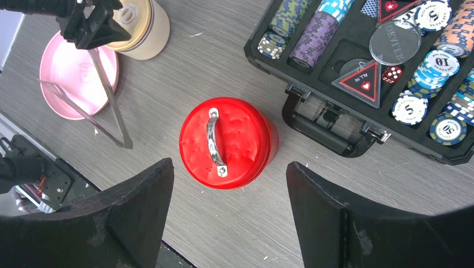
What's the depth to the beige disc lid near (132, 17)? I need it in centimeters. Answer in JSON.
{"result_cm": 40.5}
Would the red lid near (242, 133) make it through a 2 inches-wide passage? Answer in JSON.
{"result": false}
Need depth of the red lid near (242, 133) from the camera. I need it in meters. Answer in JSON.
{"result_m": 0.262}
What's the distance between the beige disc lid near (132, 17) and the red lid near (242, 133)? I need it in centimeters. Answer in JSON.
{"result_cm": 30.4}
